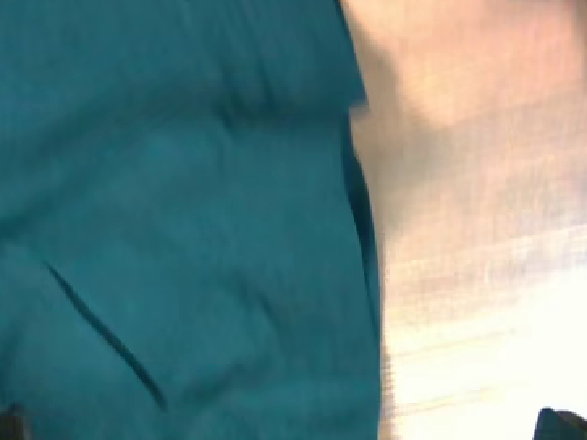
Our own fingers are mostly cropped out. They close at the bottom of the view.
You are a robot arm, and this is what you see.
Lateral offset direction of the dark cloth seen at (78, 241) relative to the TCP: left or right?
left
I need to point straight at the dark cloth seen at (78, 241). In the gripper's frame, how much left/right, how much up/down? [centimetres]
14.6 centimetres left / 7.6 centimetres down
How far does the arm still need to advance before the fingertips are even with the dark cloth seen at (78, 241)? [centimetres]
~24.5 centimetres
